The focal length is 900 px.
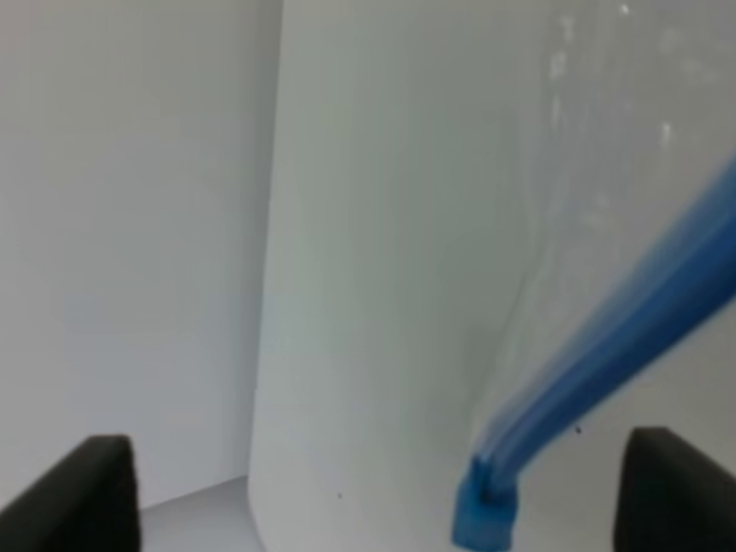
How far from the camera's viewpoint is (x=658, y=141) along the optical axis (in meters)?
0.249

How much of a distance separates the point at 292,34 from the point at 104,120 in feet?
0.346

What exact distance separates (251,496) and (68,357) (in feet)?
0.787

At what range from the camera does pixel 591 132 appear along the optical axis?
270 mm

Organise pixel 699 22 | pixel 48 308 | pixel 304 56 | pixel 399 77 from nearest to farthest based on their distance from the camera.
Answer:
pixel 699 22 → pixel 399 77 → pixel 304 56 → pixel 48 308

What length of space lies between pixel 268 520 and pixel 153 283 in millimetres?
244

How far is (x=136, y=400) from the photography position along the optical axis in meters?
0.576

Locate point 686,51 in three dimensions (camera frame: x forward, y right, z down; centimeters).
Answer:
(23.3, 8.1, -5.7)

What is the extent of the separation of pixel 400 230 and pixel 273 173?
137 mm

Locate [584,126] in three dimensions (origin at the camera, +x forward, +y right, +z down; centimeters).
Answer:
(27.2, 6.5, -4.5)

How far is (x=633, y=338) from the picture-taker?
0.906ft

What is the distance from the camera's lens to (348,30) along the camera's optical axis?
381 millimetres

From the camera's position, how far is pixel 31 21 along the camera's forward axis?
0.403 meters

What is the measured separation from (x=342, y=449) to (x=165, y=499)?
20.1 cm

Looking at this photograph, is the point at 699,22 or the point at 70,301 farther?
the point at 70,301

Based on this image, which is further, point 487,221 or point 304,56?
point 304,56

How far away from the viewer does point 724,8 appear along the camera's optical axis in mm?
219

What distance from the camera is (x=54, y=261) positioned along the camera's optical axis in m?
0.484

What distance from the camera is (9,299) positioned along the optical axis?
1.587 feet

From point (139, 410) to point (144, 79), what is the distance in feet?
0.762

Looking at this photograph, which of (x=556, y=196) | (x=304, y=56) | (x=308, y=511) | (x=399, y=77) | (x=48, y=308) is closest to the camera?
(x=556, y=196)

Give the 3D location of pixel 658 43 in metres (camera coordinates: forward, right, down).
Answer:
(0.240, 0.076, -0.061)

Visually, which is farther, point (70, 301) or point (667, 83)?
point (70, 301)
